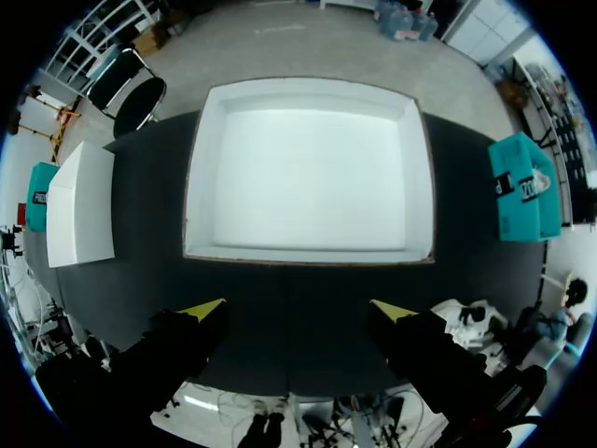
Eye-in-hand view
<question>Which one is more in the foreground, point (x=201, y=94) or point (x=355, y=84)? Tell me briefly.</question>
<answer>Looking at point (x=201, y=94) and point (x=355, y=84), what sits nearer the lens is point (x=355, y=84).</answer>
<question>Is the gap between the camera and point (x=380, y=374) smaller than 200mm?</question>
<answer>nope</answer>
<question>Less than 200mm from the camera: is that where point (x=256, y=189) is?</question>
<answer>nope</answer>
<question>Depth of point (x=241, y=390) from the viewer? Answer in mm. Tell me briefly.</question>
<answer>From where the picture was taken, point (x=241, y=390) is about 348mm away.</answer>
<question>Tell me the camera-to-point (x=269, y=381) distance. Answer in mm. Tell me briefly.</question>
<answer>Relative to the camera, point (x=269, y=381) sits at a depth of 348mm.</answer>
